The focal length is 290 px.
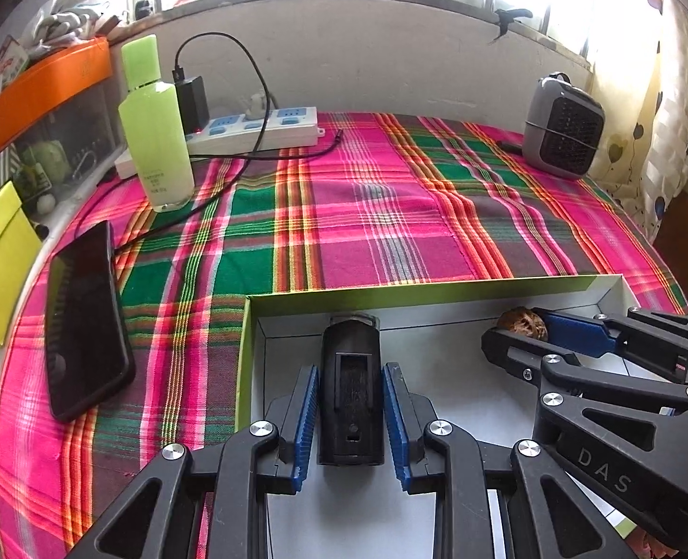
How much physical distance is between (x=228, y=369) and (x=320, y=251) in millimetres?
93

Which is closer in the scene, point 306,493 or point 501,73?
point 306,493

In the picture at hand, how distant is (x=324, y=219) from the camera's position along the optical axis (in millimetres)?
209

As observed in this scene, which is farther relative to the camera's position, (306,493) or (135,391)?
(135,391)

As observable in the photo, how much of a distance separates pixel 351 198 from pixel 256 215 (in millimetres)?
75

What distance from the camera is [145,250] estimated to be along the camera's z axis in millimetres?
190

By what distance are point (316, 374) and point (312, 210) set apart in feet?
0.447

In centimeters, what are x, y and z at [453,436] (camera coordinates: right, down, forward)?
(3.1, 4.4, 7.0)

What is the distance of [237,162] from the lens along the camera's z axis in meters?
0.272

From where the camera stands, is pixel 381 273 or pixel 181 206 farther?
pixel 181 206

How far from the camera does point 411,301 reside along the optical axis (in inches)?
5.33

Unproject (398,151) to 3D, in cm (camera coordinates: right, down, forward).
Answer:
(5.9, -14.1, 29.6)

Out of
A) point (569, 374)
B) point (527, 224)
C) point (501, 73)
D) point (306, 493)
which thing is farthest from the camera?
point (501, 73)

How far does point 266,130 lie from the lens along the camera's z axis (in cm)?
27.5

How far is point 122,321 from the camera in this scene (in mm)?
143

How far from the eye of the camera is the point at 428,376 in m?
0.134

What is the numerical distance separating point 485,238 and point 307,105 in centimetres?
38.5

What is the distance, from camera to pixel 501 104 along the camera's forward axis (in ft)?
1.459

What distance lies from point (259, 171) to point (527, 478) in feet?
0.932

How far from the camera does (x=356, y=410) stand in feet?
0.340

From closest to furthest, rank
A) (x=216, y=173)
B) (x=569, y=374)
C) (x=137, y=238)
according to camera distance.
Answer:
(x=569, y=374), (x=137, y=238), (x=216, y=173)

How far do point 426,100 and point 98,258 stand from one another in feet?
1.737

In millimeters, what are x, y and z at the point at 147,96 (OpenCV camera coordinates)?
(-144, -137, 148)
